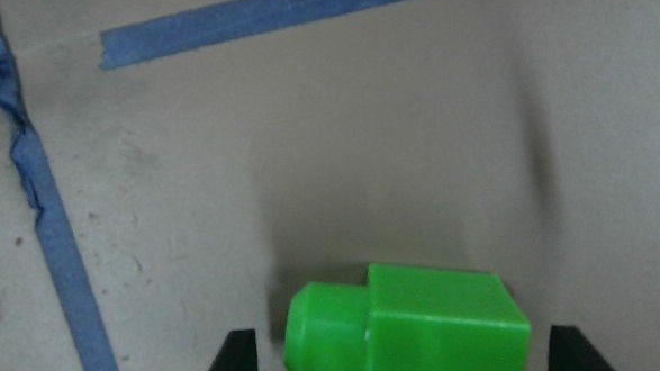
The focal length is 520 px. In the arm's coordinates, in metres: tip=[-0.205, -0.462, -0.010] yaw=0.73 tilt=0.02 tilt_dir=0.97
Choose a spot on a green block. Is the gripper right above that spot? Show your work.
Green block: at (418, 346)
Where the gripper would land: (400, 343)
Offset right in the image ≈ 0.000 m
Offset up in the image ≈ 0.017 m
Image right, in the arm's axes = (cos(yaw), sin(yaw)) = (cos(0.73), sin(0.73)) = (0.745, 0.667)
Image up, in the arm's axes = (-sin(yaw), cos(yaw)) = (-0.667, 0.745)
Move = offset right * image right + offset up * image up = 0.000 * (0.745, 0.667) + 0.017 * (-0.667, 0.745) = (-0.011, 0.013) m
Target = tip + move = (-0.205, -0.462) + (-0.011, 0.013) = (-0.216, -0.449) m
Distance to move = sqrt((-0.011)^2 + 0.013^2) = 0.017 m
Lined up (within 0.02 m)? 0.017 < 0.02, so yes
